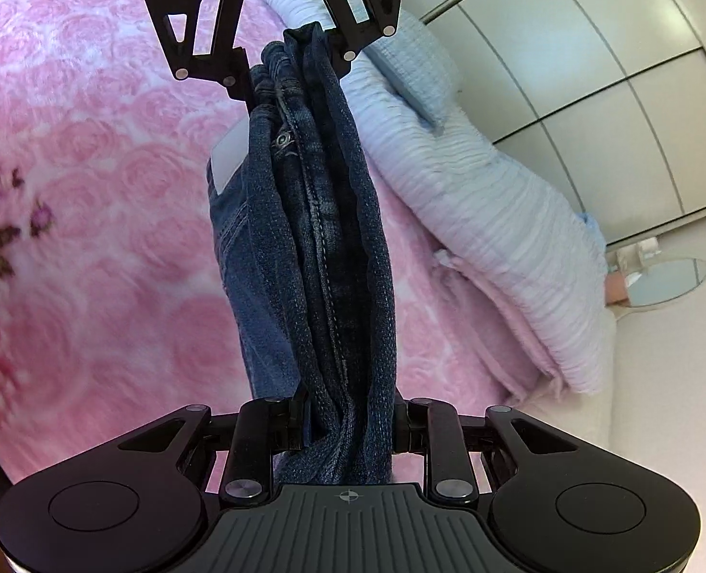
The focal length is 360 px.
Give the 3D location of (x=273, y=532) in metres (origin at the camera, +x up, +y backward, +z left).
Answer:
(-0.038, -0.045, 0.012)

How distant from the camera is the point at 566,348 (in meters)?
0.650

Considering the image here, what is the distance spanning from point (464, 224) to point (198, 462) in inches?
27.13

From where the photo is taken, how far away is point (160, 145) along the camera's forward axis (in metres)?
0.442

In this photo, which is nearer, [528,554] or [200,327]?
[528,554]

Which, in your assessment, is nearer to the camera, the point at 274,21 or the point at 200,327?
the point at 200,327

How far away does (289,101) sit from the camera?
4.39 inches

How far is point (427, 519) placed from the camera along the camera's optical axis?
0.048m

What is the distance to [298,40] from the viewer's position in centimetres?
12.0

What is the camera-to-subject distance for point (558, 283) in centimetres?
64.6

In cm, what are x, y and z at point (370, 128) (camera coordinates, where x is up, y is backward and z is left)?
(35.1, -74.1, -3.7)

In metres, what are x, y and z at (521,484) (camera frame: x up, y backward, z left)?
(-0.036, -0.054, -0.031)

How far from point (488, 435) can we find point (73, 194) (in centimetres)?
48.3

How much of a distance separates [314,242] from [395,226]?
0.642 m

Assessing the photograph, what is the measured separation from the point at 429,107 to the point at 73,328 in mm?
819

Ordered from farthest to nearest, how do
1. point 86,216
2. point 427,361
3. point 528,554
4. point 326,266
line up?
1. point 427,361
2. point 86,216
3. point 326,266
4. point 528,554

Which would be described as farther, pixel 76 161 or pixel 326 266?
pixel 76 161

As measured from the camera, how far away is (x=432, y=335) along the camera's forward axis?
2.246ft

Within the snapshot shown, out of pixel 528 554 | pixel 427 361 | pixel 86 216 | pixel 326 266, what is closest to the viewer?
pixel 528 554

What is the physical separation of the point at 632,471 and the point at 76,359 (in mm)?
433

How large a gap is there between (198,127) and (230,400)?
16.38 inches

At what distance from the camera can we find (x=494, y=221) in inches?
26.59

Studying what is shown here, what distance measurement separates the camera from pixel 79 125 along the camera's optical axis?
0.348m
